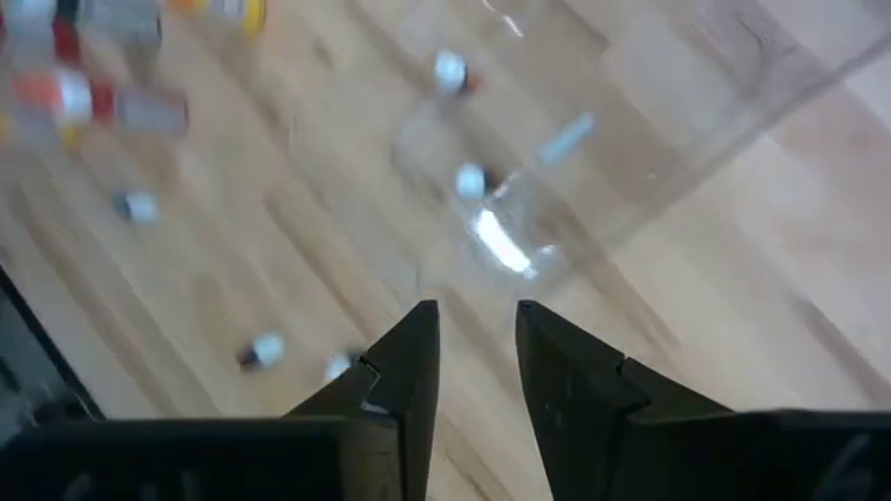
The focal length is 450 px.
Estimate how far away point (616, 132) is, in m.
0.29
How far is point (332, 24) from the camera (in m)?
0.35
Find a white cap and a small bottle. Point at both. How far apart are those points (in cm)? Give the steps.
White cap: at (471, 174), depth ≈ 28.9 cm
Small bottle: at (81, 99), depth ≈ 32.1 cm
Difference in the image plane ≈ 28.4 cm
Depth difference = 32.1 - 28.9 = 3.2 cm
Total distance = √(difference in the image plane² + depth difference²) = √(28.4² + 3.2²) = 28.6 cm
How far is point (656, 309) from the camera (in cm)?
30.2
